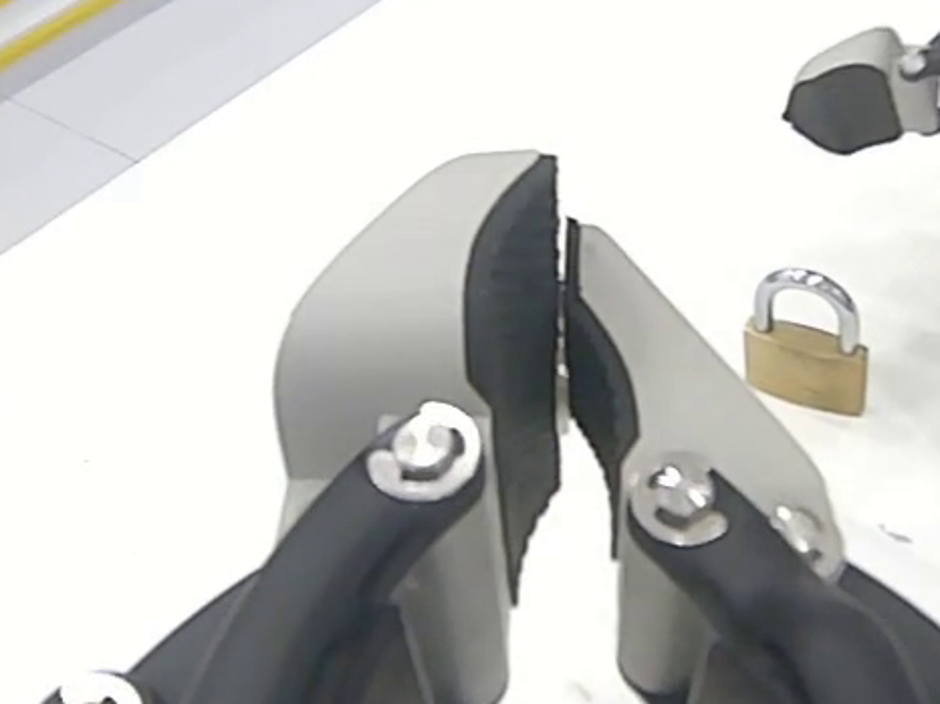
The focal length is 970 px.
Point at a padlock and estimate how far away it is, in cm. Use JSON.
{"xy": [797, 364], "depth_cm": 35.0}
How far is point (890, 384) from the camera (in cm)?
36.5
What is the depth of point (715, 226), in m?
0.440
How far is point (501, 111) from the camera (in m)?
0.531
